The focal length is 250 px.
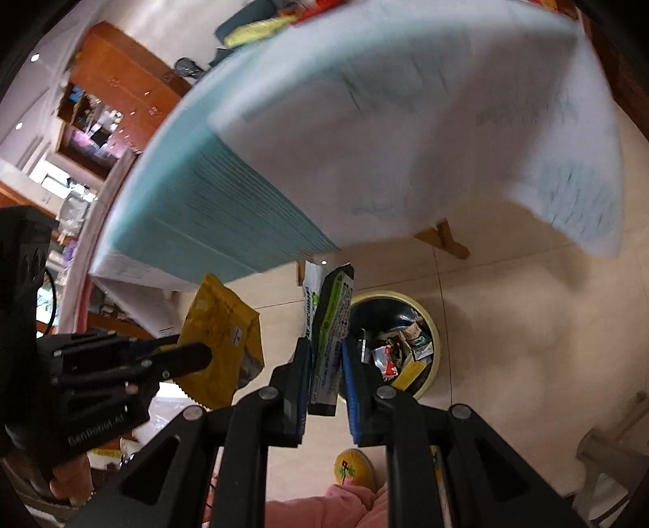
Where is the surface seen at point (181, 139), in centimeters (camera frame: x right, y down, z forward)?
(-10.9, -10.7, 14.4)

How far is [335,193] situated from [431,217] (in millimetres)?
93

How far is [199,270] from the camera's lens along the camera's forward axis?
0.942 feet

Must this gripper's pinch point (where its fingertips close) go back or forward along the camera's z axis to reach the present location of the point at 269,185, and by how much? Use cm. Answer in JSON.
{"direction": "forward", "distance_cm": 3.4}

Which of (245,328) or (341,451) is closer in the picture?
(245,328)

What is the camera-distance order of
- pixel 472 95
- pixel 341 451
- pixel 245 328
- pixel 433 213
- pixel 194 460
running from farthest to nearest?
pixel 341 451, pixel 433 213, pixel 245 328, pixel 472 95, pixel 194 460

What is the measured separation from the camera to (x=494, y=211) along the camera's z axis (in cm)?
61.4

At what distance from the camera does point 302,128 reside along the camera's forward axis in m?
0.120

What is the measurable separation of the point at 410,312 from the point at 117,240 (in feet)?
1.840

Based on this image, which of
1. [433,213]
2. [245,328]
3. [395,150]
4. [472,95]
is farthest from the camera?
[433,213]

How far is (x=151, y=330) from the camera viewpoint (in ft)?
1.367

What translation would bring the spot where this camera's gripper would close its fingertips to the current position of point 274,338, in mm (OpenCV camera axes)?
(-186, 174, 743)

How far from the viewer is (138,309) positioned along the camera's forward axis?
0.381m

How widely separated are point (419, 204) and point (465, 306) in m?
0.529

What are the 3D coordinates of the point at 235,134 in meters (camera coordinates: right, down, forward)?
(-0.052, -0.085, 0.120)

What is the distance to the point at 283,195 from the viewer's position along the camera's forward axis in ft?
0.567

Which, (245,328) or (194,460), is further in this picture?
(245,328)

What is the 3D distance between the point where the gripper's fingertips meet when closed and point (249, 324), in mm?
68

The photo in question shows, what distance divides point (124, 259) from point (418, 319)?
58.0 cm

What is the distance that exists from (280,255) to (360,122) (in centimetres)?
17.1

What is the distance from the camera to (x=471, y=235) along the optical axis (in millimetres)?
636

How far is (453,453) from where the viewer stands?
4.9cm

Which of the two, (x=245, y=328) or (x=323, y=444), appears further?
(x=323, y=444)

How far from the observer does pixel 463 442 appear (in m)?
0.050

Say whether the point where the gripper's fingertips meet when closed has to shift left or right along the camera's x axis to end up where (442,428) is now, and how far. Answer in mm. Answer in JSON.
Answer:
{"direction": "right", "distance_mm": 36}

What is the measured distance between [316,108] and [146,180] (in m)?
0.172

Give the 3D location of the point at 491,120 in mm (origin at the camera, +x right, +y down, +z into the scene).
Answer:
(101, -97, 103)
